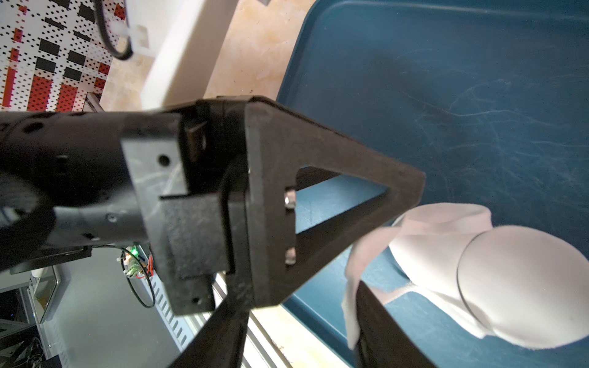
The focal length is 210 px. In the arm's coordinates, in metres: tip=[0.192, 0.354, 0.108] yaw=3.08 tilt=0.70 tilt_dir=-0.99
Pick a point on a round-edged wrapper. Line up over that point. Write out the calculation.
Round-edged wrapper: pixel (525, 287)
Going straight down, the gripper lands at: (344, 252)
Error right in the picture ≈ 0.111 m
Error up in the picture ≈ -0.006 m
Picture right, in the arm's axes = (cos(yaw), sin(yaw)) = (cos(3.08), sin(3.08)) = (-0.998, 0.062)
Picture up, in the arm's axes = (-sin(yaw), cos(yaw)) = (-0.062, -0.998)
Move = error right × picture right + error up × picture up = 0.111 × (-0.998, 0.062) + (-0.006) × (-0.062, -0.998) = (-0.110, 0.013) m
Goal = tip + move = (0.192, 0.354) + (-0.110, 0.013) = (0.082, 0.367) m
Length of the move = √((-0.110)² + 0.013²) = 0.111 m
Lined up before moving (within 0.02 m)? 0.111 ≥ 0.02, so no
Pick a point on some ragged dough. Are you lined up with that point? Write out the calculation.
Ragged dough: pixel (447, 220)
Going straight down, the gripper lands at: (344, 252)
Error right in the picture ≈ 0.073 m
Error up in the picture ≈ 0.031 m
Picture right, in the arm's axes = (cos(yaw), sin(yaw)) = (cos(3.08), sin(3.08)) = (-0.998, 0.062)
Picture up, in the arm's axes = (-sin(yaw), cos(yaw)) = (-0.062, -0.998)
Move = error right × picture right + error up × picture up = 0.073 × (-0.998, 0.062) + 0.031 × (-0.062, -0.998) = (-0.075, -0.026) m
Goal = tip + move = (0.192, 0.354) + (-0.075, -0.026) = (0.117, 0.328) m
Length of the move = √((-0.075)² + (-0.026)²) = 0.079 m
Lined up (within 0.02 m)? 0.079 ≥ 0.02, so no
